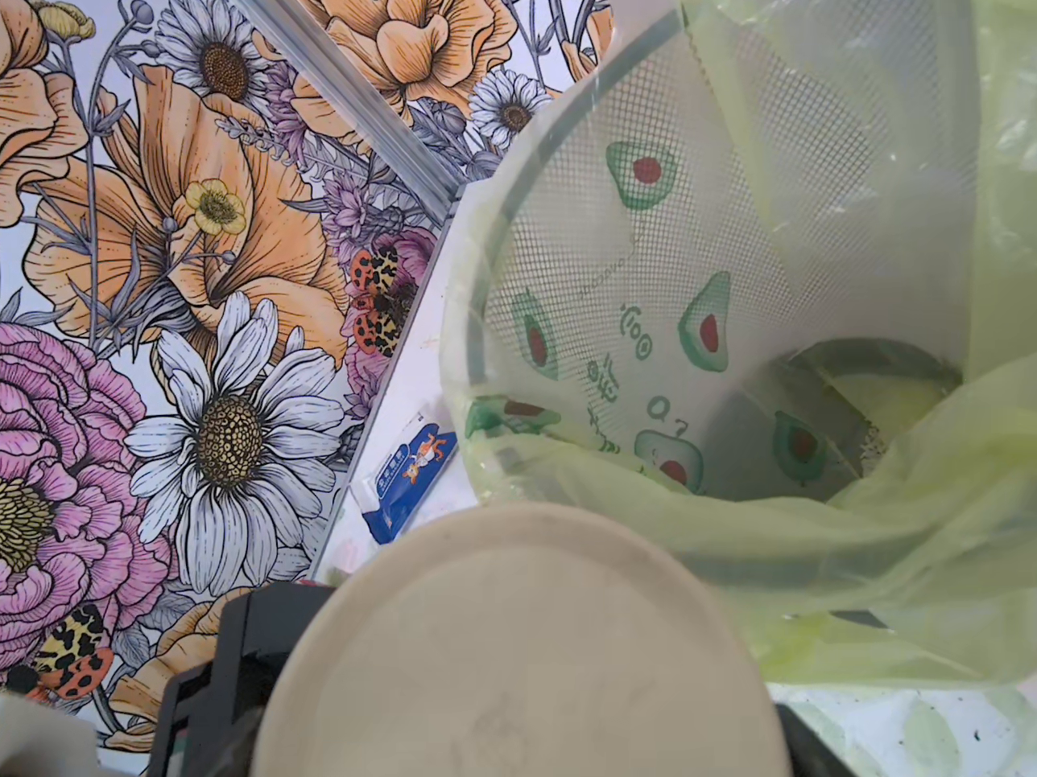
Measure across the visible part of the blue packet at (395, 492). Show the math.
True span ≈ 13.2 cm
Opposite edges: (370, 530), (439, 430)
Span in pixels = √((439 - 370)² + (530 - 430)²) = 121 px
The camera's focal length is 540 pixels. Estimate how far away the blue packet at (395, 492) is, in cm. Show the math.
Distance from the camera = focal length · true span / span in pixels = 540 · 13.2 / 121 = 58.9 cm
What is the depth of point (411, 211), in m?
0.800
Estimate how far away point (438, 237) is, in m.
0.813
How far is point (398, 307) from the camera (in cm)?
78.8
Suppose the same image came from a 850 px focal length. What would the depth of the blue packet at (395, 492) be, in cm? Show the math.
Distance from the camera = focal length · true span / span in pixels = 850 · 13.2 / 121 = 92.7 cm
